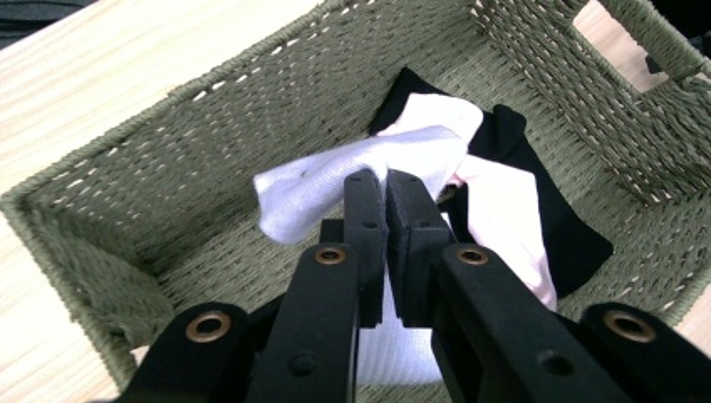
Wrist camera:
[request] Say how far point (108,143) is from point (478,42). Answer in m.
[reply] 0.331
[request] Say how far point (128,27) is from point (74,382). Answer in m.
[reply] 0.300
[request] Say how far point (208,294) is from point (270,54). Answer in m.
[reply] 0.180
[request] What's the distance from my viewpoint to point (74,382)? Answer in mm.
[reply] 259
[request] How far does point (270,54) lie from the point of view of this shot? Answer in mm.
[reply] 217
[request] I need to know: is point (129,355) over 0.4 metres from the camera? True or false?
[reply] False.
